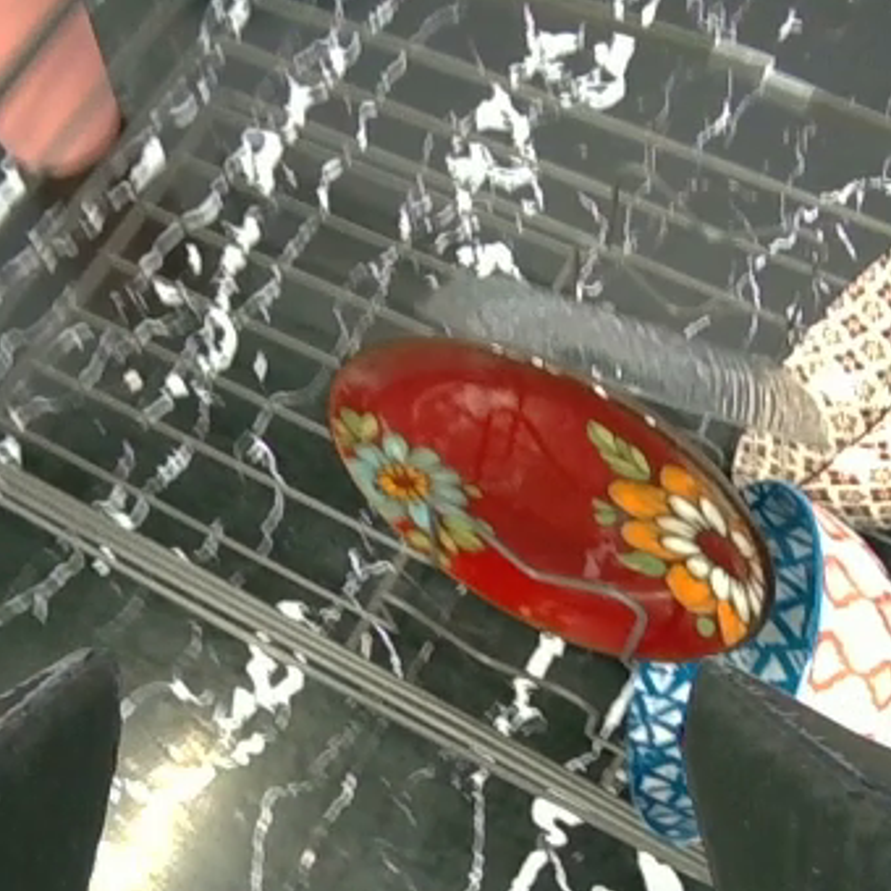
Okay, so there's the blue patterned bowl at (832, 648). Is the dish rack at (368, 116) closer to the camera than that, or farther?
farther

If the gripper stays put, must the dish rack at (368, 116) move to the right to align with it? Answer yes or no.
yes

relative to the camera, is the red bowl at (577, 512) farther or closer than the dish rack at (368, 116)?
closer

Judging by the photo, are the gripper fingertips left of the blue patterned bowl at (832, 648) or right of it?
left

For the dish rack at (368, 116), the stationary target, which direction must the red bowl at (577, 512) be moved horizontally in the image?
left

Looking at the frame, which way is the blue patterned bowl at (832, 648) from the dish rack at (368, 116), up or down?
down

